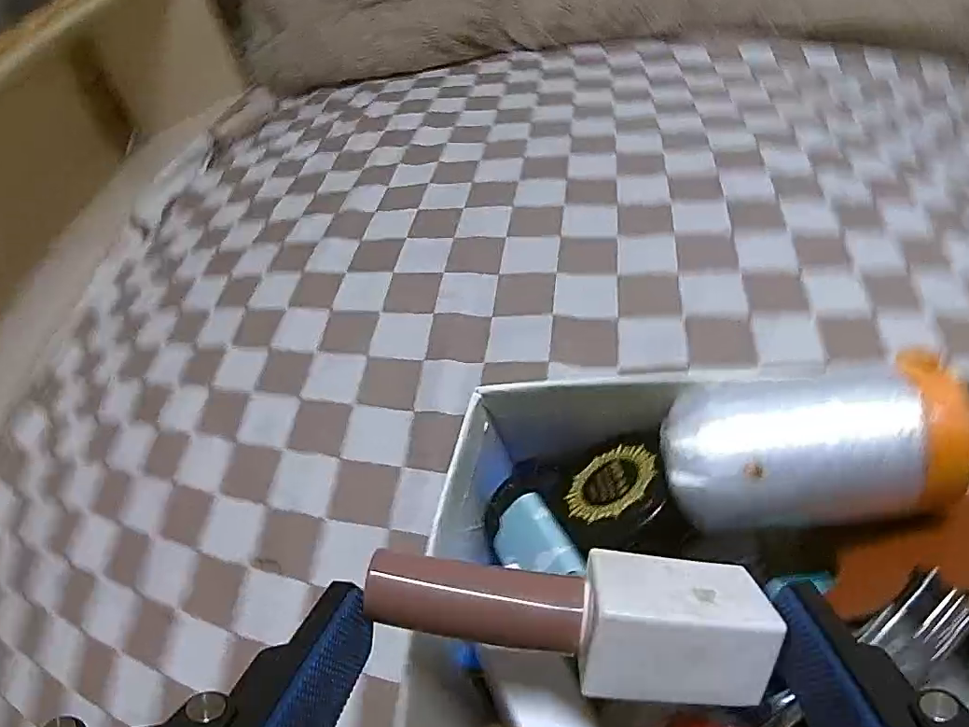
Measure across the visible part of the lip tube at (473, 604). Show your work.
Real span: about 1.6 cm
Endpoints: (467, 640), (480, 564)
Span in pixels = sqrt((480 - 467)^2 + (640 - 564)^2) = 77 px
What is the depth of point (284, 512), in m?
0.282
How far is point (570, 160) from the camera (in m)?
0.433
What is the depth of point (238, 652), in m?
0.237
